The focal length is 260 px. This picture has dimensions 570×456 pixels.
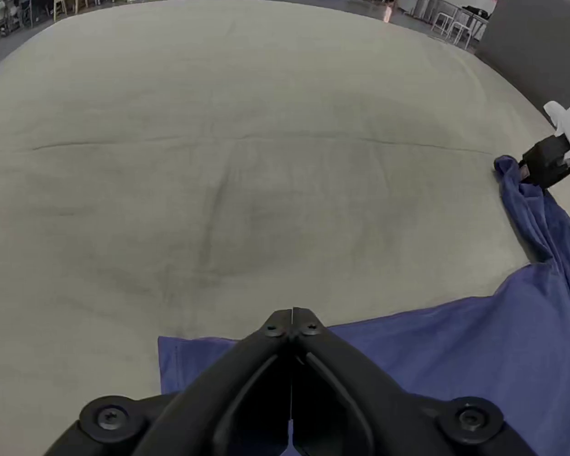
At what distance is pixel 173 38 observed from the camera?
1.357 ft

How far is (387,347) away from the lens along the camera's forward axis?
162 millimetres

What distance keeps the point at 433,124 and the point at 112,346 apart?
0.465 metres

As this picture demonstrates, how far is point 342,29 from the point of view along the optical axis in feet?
1.884

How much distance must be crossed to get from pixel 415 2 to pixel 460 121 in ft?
21.203

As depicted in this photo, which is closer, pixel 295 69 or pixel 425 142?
pixel 425 142

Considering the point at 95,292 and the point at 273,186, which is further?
the point at 273,186

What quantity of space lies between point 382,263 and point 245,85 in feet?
0.957

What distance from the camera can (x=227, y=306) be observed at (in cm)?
17.1

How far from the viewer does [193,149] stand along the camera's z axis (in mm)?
243

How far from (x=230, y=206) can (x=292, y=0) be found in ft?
15.516

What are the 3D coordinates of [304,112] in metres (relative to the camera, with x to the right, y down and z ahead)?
(0.024, -0.142, 0.301)

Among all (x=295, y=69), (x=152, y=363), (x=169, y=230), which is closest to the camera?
(x=152, y=363)

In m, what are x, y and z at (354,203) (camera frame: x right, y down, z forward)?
(0.064, -0.021, 0.232)

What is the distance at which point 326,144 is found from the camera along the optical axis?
10.73 inches

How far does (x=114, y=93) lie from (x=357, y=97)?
361 mm

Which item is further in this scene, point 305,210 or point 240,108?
point 240,108

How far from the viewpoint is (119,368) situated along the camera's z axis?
13.5cm

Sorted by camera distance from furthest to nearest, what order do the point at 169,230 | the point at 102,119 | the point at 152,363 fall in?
the point at 102,119
the point at 169,230
the point at 152,363

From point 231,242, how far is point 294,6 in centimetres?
93.3

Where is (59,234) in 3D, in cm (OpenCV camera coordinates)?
(-19.7, 1.2, 17.2)

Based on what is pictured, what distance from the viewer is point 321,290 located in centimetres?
18.5

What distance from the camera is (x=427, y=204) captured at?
24.5 cm
